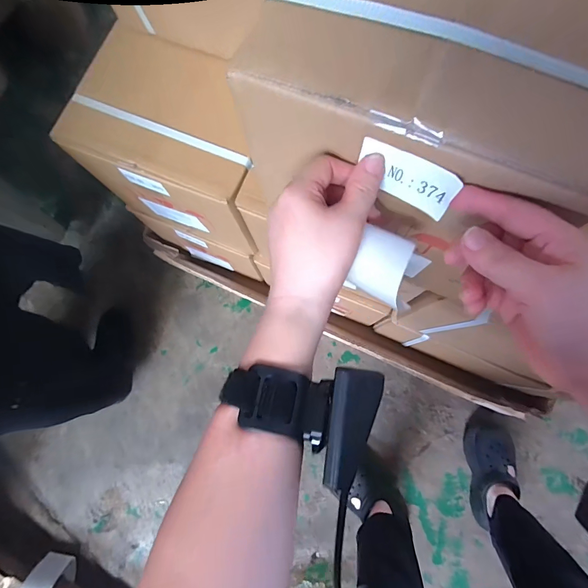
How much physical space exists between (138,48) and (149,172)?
20.1 centimetres

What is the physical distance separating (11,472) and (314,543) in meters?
0.843

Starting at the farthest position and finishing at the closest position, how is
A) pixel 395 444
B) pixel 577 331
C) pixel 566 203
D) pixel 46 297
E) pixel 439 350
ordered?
pixel 46 297, pixel 395 444, pixel 439 350, pixel 566 203, pixel 577 331

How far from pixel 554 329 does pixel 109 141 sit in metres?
0.560

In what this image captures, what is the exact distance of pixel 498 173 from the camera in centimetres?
21.5

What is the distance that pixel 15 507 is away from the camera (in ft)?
3.359

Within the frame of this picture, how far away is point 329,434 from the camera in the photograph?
0.700ft

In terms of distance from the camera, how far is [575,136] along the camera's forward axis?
211mm

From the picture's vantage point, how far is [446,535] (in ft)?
3.099

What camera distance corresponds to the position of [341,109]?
0.737 feet

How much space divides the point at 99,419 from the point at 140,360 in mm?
184

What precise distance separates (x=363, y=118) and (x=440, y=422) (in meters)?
0.966

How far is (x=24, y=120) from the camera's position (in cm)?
118.4

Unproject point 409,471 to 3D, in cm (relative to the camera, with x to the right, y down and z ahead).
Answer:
(30.7, 47.4, 97.6)

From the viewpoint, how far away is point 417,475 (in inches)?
38.42

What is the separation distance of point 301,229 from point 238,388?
103 millimetres

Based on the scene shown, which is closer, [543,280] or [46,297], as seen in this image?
[543,280]

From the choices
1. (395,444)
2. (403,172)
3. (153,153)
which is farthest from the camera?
(395,444)

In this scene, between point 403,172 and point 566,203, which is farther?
point 403,172

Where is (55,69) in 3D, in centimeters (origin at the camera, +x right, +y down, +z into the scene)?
(-79.6, -75.2, 122.1)

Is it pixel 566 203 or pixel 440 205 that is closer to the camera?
pixel 566 203

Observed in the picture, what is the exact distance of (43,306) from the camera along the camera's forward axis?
1.082m

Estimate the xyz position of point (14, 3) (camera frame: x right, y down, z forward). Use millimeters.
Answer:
(-823, -854, 1075)
